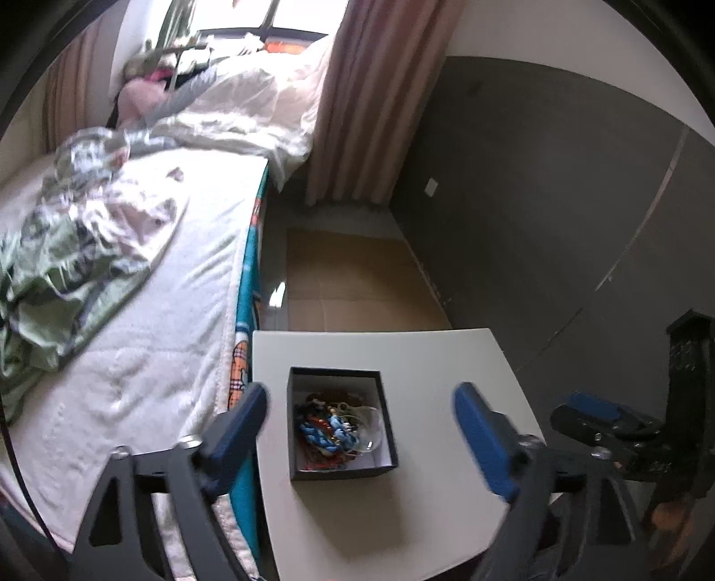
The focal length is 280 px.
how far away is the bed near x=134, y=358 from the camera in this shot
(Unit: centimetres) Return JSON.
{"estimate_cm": 27.0}

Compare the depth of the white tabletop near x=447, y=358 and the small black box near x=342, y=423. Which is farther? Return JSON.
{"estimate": "white tabletop"}

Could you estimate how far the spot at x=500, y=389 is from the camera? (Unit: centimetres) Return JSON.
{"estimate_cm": 41.7}

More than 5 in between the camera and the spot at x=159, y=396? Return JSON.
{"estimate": true}

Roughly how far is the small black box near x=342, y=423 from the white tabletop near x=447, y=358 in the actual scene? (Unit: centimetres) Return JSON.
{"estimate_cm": 24.1}

